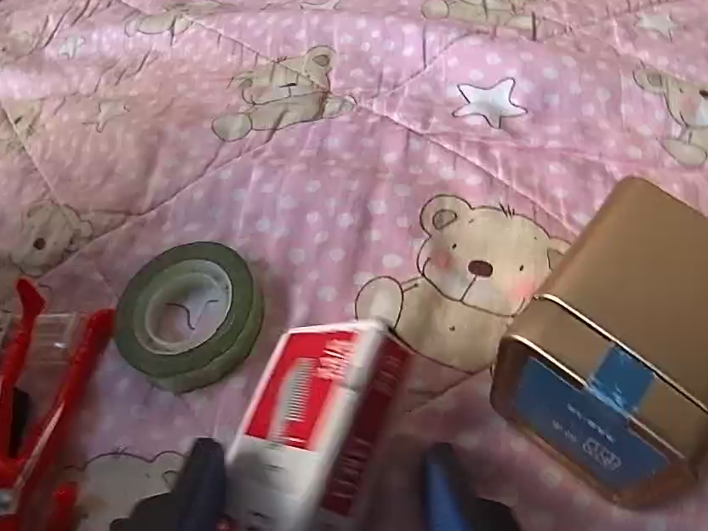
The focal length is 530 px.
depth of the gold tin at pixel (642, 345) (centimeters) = 8.2
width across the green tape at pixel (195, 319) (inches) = 1.9
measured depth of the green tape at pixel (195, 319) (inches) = 6.3
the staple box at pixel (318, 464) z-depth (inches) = 4.0
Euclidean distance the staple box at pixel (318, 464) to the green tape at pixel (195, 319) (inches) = 3.0
